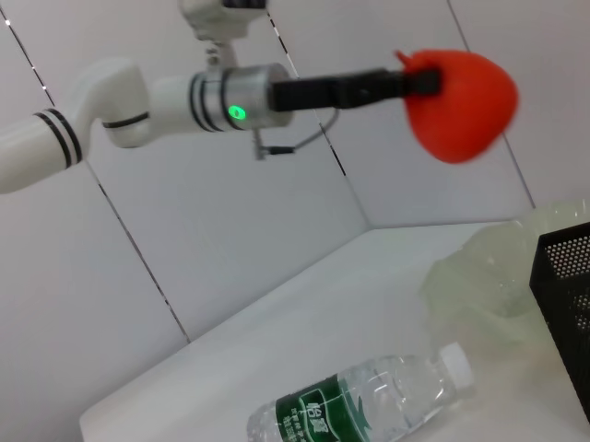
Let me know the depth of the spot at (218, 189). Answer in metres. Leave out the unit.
0.967
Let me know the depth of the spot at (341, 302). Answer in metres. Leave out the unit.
0.777
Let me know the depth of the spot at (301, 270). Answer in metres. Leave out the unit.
1.031
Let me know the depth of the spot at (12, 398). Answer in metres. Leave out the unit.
0.830
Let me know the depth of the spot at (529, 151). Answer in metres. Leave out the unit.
0.688
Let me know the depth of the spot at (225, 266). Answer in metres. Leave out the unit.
0.972
